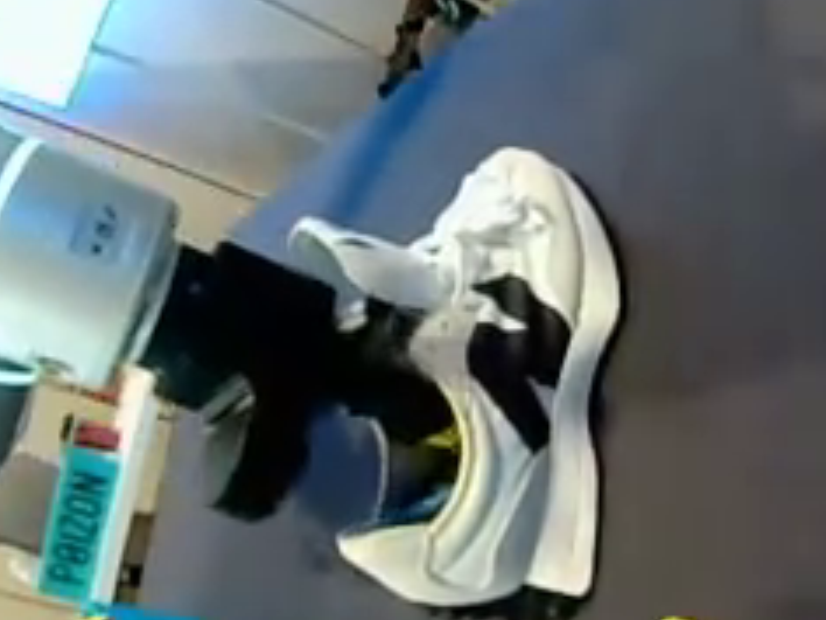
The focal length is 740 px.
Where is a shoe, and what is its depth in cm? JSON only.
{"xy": [509, 285], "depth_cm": 39.3}
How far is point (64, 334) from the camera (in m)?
0.284
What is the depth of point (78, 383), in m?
0.304
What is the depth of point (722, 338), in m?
0.338
